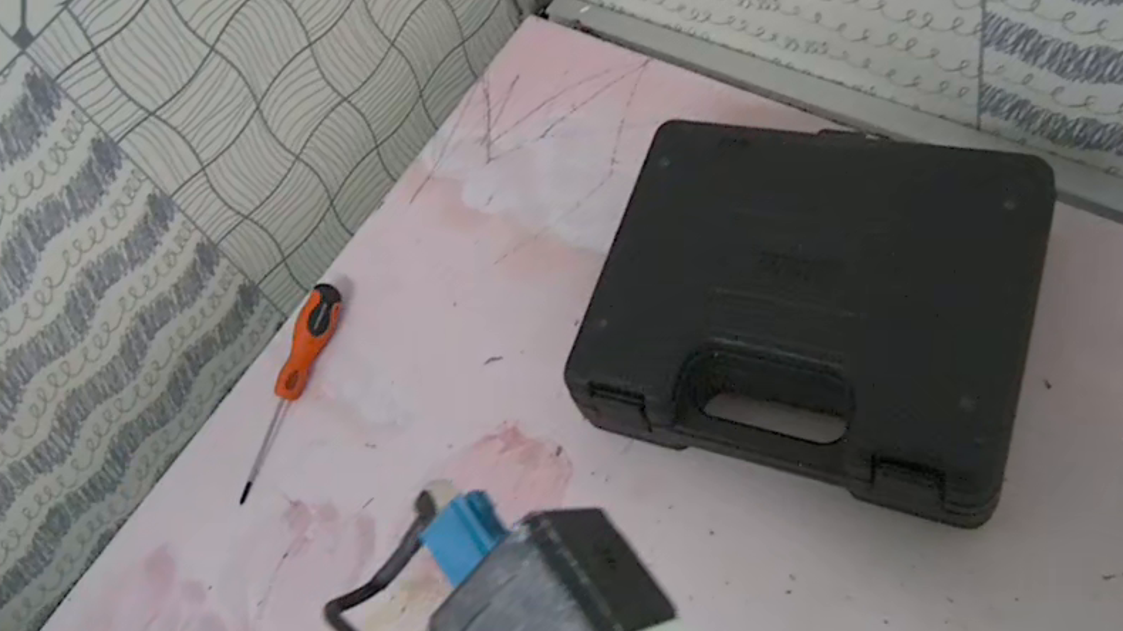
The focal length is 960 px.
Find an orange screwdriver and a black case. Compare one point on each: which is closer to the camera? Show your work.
Orange screwdriver: at (314, 327), depth ≈ 69.7 cm
Black case: at (818, 267), depth ≈ 52.5 cm
Comparison: 52.5 < 69.7
Closer to the camera: black case
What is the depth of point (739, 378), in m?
0.536
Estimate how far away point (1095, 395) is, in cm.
50.6
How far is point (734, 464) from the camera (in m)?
0.554
